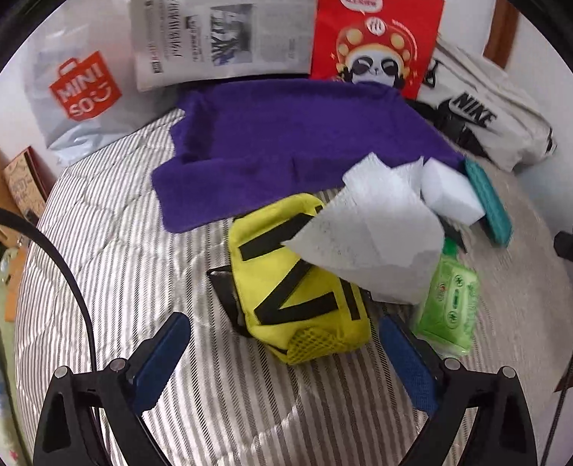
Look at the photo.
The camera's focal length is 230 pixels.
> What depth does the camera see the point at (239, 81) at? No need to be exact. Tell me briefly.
The point at (239, 81) sits 12 in from the camera.
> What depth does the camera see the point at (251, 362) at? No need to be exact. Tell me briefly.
The point at (251, 362) sits 5 in from the camera.
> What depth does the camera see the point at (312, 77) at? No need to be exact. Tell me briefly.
The point at (312, 77) sits 13 in from the camera.
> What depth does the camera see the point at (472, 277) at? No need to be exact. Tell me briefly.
The point at (472, 277) sits 6 in from the camera.
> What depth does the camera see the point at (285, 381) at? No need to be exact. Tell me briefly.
The point at (285, 381) sits 5 in from the camera.
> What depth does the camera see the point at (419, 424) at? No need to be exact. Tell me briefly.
The point at (419, 424) sits 4 in from the camera.
